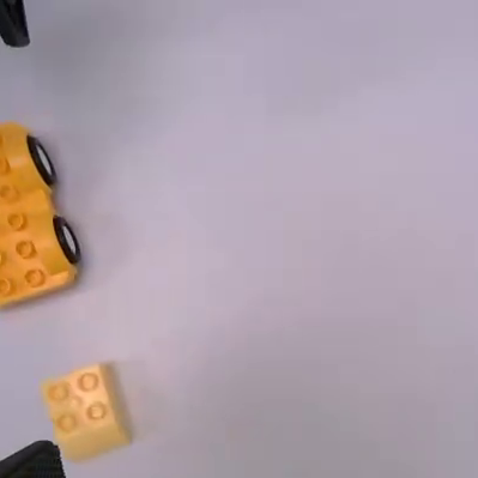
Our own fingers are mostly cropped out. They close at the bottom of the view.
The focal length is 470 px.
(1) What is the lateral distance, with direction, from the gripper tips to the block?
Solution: 103mm to the left
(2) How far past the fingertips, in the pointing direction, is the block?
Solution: ~120mm
